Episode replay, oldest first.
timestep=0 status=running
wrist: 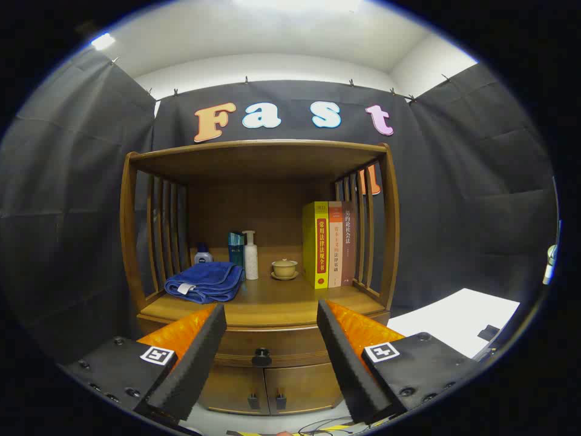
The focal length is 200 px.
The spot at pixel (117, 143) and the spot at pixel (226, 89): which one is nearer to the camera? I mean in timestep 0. The spot at pixel (117, 143)
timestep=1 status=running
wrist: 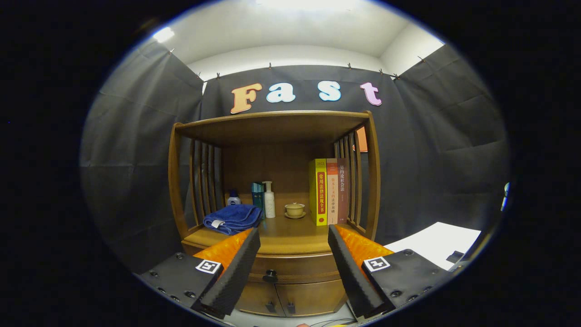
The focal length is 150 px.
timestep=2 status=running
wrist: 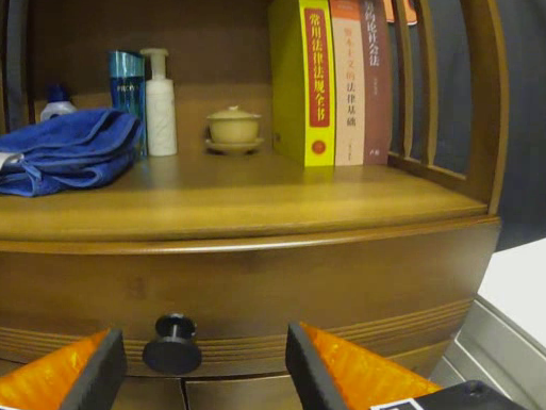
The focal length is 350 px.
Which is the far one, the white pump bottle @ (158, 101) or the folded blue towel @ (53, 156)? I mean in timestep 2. The white pump bottle
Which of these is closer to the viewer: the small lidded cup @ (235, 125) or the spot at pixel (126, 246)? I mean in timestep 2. The spot at pixel (126, 246)
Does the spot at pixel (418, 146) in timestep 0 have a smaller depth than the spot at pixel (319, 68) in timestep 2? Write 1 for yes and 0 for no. 0
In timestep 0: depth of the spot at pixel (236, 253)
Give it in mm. 604mm
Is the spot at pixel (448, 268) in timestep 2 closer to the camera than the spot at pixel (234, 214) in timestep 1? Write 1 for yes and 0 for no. 1
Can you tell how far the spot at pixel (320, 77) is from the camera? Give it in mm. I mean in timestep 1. 995mm
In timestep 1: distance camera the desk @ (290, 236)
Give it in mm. 420mm
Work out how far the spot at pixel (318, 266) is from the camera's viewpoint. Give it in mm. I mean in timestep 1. 298mm
